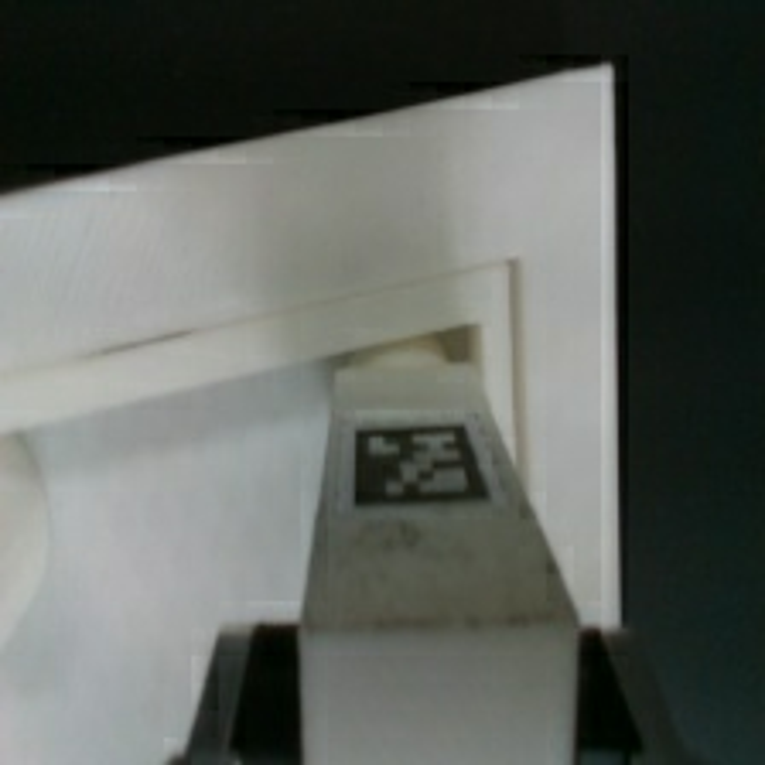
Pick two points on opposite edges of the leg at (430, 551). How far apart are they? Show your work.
Real size ≈ 3.0 cm
Edge pixels: (312, 551), (551, 551)
Size in pixels = 551 - 312 = 239 px
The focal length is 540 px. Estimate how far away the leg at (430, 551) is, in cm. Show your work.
Depth = focal length * real size / size in pixels = 540 * 3.0 / 239 = 6.8 cm
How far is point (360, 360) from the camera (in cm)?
12.2
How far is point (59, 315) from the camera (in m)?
0.116
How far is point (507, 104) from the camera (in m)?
0.111
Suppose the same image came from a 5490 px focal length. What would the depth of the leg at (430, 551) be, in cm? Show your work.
Depth = focal length * real size / size in pixels = 5490 * 3.0 / 239 = 68.9 cm
